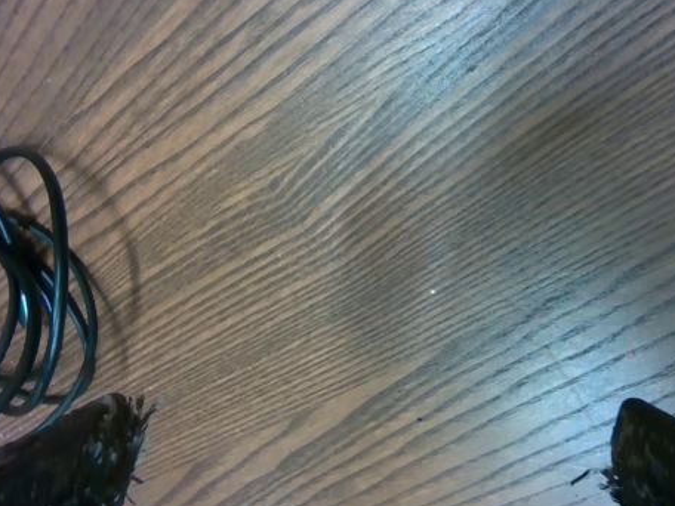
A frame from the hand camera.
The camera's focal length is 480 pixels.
<question>how far past point <563, 321> is point <159, 80>, depth-wise</question>
<answer>1.0 inches.</answer>
<question>what is distance of point <117, 34> to the camera</question>
<answer>7.5 inches.</answer>
<question>depth from camera for point <293, 151></question>
<answer>7.2 inches.</answer>
